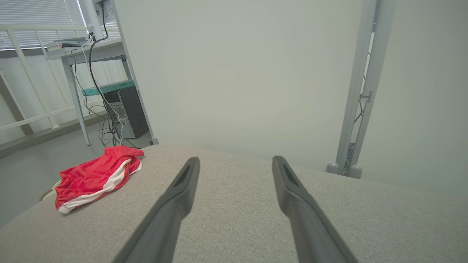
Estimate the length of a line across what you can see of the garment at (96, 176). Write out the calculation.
Physical span ~ 23.7 cm
Edge pixels: (55, 199), (143, 151)
Span in pixels = sqrt((143 - 55)**2 + (199 - 151)**2) = 100 px
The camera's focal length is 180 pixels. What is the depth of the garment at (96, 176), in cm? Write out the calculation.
Distance from the camera = focal length * physical span / span in pixels = 180 * 23.7 / 100 = 42.7 cm
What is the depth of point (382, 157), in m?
0.598
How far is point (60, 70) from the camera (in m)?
2.029
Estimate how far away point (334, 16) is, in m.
0.494
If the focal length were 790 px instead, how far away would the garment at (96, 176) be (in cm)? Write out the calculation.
Distance from the camera = focal length * physical span / span in pixels = 790 * 23.7 / 100 = 187.2 cm
